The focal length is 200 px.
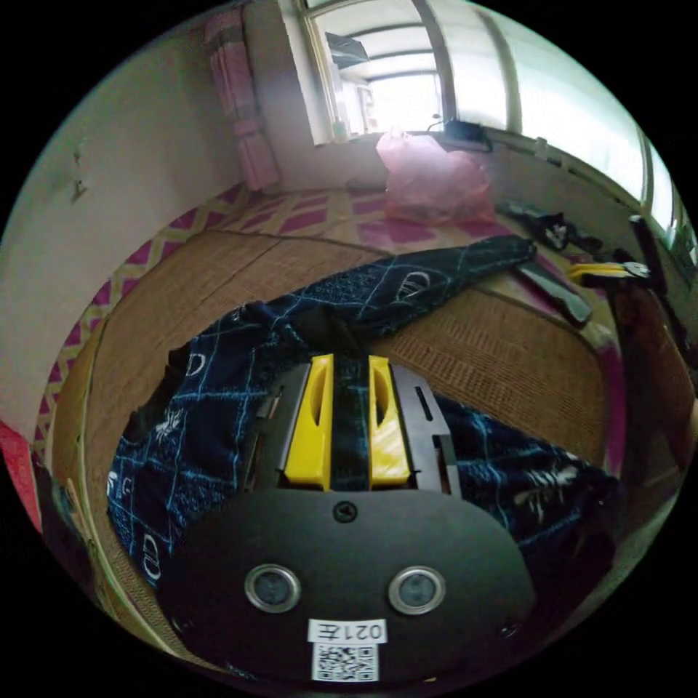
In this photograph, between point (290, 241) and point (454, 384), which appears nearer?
point (454, 384)

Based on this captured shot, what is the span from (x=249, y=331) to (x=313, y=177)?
1.45 meters

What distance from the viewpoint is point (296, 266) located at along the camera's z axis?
509 millimetres

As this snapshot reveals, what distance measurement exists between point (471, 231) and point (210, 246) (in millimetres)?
1235

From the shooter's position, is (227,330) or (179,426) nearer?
(179,426)

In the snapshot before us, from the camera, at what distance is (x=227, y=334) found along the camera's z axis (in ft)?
1.19

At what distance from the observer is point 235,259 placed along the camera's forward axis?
2.125 feet

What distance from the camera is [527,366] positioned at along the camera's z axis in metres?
0.25

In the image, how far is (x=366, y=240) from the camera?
54.4 cm

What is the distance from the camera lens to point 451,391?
25.2cm

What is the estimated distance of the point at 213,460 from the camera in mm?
226

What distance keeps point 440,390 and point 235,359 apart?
33.0 cm

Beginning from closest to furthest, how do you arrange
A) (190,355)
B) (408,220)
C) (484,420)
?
(484,420) < (190,355) < (408,220)

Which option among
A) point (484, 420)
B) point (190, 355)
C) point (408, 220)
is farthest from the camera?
point (408, 220)

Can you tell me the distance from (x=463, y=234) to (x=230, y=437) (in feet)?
2.52

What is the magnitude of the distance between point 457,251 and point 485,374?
321mm

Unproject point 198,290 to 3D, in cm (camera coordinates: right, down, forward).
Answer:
(-53.7, -23.0, 57.1)

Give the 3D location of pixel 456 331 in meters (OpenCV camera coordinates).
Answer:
(0.168, -0.041, 0.309)

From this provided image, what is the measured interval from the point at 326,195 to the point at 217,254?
739 mm

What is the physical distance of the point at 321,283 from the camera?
411 mm

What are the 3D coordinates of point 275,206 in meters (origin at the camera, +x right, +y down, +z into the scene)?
(-0.512, -0.984, 1.072)

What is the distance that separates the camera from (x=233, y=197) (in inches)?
50.82
